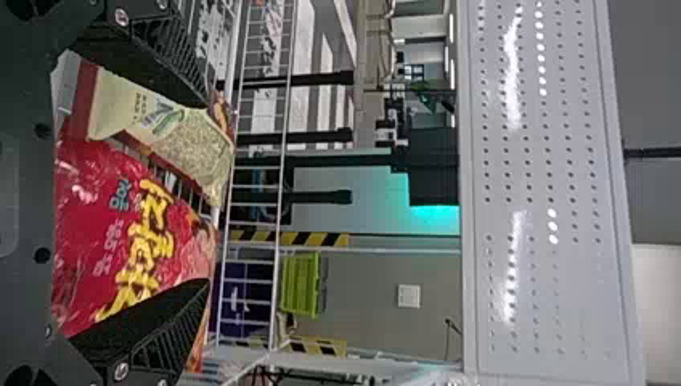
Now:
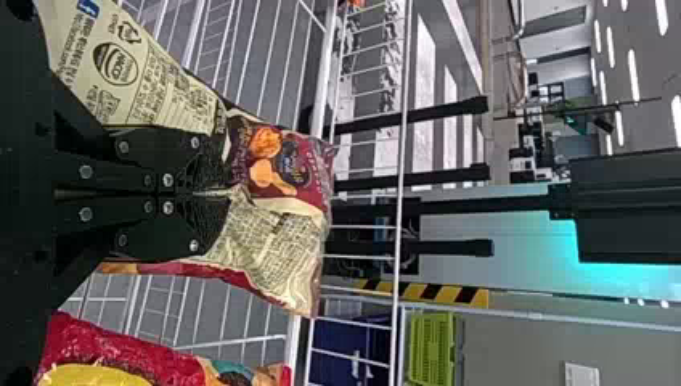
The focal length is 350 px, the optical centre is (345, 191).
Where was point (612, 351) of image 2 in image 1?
[429, 272]
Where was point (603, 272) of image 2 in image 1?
[428, 217]
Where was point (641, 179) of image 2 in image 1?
[448, 146]
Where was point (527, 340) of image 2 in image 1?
[375, 271]
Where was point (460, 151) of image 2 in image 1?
[332, 118]
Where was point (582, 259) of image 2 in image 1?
[411, 204]
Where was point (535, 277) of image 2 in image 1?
[383, 222]
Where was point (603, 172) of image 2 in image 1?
[428, 138]
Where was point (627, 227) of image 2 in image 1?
[438, 179]
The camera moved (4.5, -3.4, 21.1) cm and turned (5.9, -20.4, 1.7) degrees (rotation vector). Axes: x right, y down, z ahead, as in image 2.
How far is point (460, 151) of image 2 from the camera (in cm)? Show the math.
In image 1: (332, 118)
Lens distortion: small
With the camera's turn undone = (332, 118) rotated by (-5.9, 20.4, -1.7) degrees = (458, 151)
Disparity in x = 458 - 460 = -2 px, too small to triangulate
Depth ≈ 471.3 cm
